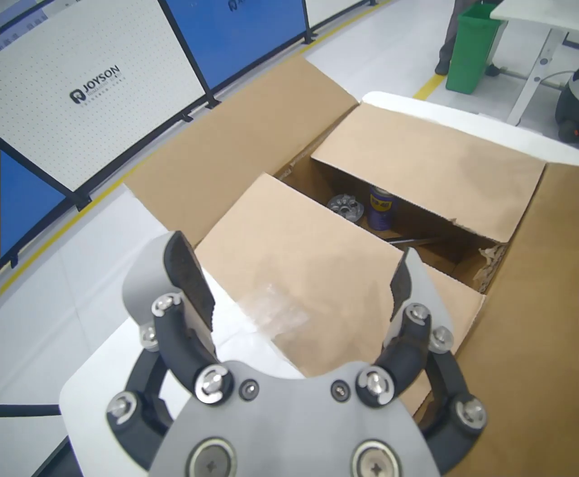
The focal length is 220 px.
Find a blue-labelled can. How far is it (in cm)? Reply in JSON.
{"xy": [381, 211], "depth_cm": 31.1}
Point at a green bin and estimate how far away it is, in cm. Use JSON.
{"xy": [477, 30], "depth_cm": 109.4}
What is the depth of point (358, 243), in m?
0.19
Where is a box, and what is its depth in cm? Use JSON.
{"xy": [248, 181], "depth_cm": 25.3}
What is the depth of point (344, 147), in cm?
26.1
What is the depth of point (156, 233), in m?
1.38
